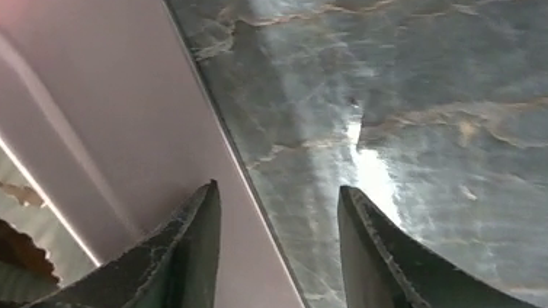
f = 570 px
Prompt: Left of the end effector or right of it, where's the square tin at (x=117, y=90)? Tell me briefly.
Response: Left for the square tin at (x=117, y=90).

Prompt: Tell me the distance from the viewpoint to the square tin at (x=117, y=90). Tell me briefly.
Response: 122mm from the camera.

